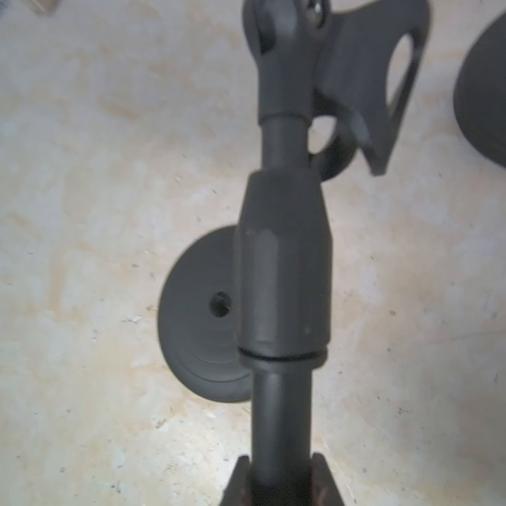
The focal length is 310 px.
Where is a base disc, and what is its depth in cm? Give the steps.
Pixel: (197, 316)
Edges: (192, 244), (209, 399)
Apparent span = √((209 - 192)² + (399 - 244)²) = 156 px
Physical span ≈ 10.0 cm
Distance from the camera = focal length × physical span / apparent span = 310 × 10.0 / 156 = 19.9 cm
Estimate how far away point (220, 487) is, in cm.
19.1
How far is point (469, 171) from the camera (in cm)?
18.9
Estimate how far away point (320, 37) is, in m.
0.075
